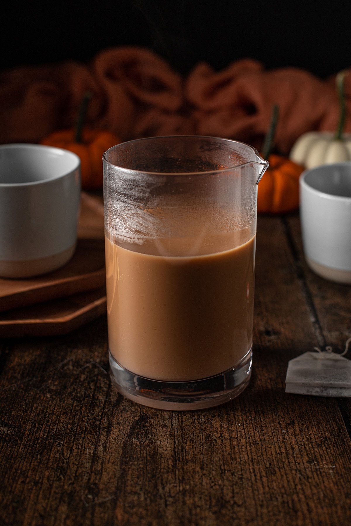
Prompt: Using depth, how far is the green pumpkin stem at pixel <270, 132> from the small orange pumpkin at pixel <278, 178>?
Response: 0.042 meters

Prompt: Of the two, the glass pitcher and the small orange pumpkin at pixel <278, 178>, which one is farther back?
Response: The small orange pumpkin

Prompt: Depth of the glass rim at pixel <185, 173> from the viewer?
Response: 0.421 meters

